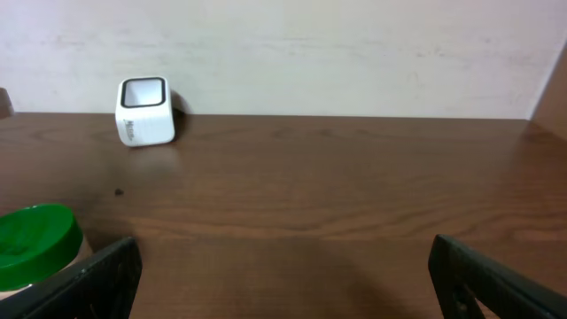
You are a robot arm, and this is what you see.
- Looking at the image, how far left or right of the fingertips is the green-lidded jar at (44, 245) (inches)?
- Left 6.6 in.
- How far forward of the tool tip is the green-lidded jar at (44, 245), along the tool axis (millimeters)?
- Around 84 mm.
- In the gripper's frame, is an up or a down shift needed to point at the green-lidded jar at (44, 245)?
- Down.
